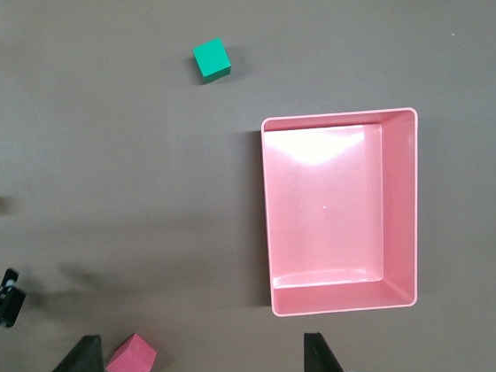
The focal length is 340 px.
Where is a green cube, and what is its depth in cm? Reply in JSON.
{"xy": [211, 57], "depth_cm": 55.6}
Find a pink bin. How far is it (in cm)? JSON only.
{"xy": [341, 170], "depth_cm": 63.0}
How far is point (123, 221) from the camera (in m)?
0.64
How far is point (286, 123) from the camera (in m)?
0.57
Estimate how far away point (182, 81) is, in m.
0.61
